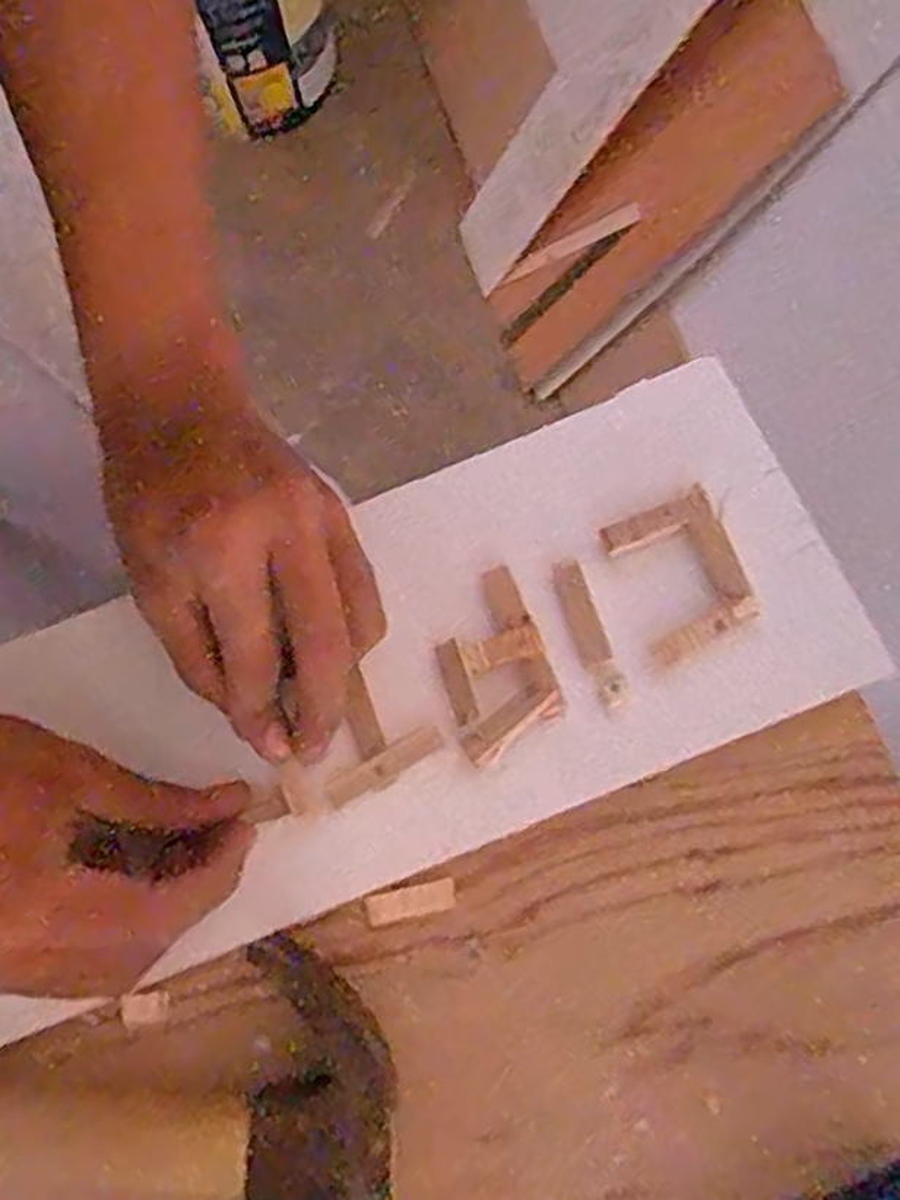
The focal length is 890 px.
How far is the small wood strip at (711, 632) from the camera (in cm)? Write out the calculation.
Endpoints: (651, 663), (758, 602)
Actual size ≈ 4.7 cm
Apparent size = √((758 - 651)² + (663 - 602)²) = 123 px
Distance = focal length · actual size / apparent size = 890 · 4.7 / 123 = 34.0 cm
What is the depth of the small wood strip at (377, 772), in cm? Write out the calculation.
Endpoints: (328, 800), (442, 735)
Actual size ≈ 5.0 cm
Apparent size = √((442 - 328)² + (800 - 735)²) = 131 px
Distance = focal length · actual size / apparent size = 890 · 5.0 / 131 = 34.0 cm
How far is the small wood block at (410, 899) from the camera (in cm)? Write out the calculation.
Endpoints: (365, 913), (455, 893)
Actual size ≈ 3.5 cm
Apparent size = √((455 - 365)² + (913 - 893)²) = 92 px
Distance = focal length · actual size / apparent size = 890 · 3.5 / 92 = 33.9 cm
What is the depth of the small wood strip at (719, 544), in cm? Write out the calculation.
Endpoints: (689, 490), (739, 602)
Actual size ≈ 4.8 cm
Apparent size = √((739 - 689)² + (602 - 490)²) = 123 px
Distance = focal length · actual size / apparent size = 890 · 4.8 / 123 = 34.7 cm
